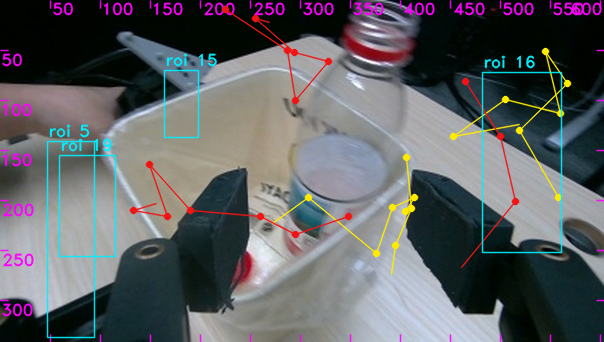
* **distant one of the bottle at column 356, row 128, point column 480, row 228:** the bottle at column 356, row 128
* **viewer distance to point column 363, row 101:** 6.1 inches
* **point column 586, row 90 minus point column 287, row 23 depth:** 19.6 inches
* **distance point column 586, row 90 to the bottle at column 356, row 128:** 87.6 inches
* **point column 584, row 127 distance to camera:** 58.2 inches
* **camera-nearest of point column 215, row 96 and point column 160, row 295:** point column 160, row 295
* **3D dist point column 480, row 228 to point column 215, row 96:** 8.7 inches
